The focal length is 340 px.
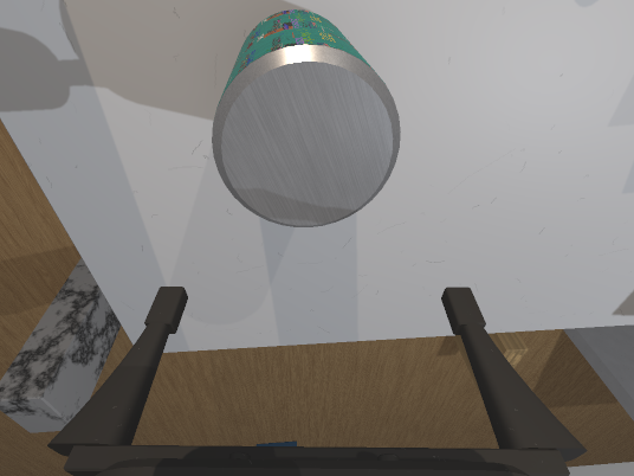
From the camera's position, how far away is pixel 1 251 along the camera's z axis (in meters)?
1.337

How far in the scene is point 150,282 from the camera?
0.314 meters

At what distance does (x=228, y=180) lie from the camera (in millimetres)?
136

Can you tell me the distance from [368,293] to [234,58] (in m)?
0.241

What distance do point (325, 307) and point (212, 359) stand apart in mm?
1805

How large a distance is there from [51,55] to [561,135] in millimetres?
342

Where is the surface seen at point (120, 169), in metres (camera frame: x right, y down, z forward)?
(-0.143, -0.049, 0.244)

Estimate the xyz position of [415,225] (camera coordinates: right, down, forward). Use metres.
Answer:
(0.086, -0.010, 0.301)

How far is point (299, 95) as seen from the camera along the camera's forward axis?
0.390 ft

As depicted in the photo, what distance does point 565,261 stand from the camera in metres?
0.346

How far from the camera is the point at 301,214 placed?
14.9cm

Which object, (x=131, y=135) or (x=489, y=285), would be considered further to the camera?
(x=489, y=285)

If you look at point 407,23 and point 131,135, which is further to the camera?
point 131,135

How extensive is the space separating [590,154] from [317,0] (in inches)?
9.30

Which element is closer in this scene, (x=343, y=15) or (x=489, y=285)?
(x=343, y=15)

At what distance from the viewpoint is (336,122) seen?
126 millimetres

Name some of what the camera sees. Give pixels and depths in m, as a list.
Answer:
- can [304,123]: 0.125 m

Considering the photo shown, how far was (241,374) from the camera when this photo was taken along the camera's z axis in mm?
2059
